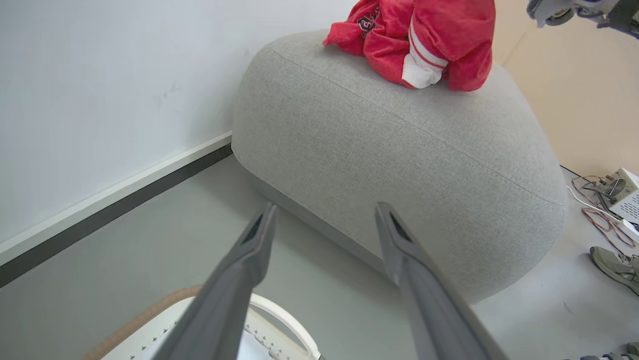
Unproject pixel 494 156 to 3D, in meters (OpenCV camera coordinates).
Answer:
(0.227, -0.045, 0.312)

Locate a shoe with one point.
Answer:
[613,263]

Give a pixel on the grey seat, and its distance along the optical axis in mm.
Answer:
[399,150], 328 mm

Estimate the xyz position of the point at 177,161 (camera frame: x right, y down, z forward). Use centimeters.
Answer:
(-29.4, -6.0, 49.6)

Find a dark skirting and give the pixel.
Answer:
(115, 210)

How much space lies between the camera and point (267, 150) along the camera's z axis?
424 mm

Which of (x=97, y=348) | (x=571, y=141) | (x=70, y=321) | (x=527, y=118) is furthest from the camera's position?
(x=571, y=141)

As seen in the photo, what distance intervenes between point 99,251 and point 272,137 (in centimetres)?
34.8

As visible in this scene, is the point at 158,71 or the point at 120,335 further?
the point at 158,71

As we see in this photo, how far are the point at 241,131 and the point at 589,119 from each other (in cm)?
165.3

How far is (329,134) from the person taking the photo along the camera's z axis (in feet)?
1.169

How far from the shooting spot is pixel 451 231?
334 mm

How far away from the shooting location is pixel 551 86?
114.6 cm

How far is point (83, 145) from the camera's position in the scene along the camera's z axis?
331 millimetres

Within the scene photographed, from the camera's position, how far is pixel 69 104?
0.958ft

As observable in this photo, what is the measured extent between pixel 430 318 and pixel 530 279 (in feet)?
2.738

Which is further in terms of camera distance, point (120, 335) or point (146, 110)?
point (146, 110)

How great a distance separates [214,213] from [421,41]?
47.7 centimetres

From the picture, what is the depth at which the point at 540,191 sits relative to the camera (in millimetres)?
305

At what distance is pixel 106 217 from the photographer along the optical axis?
1.375 ft
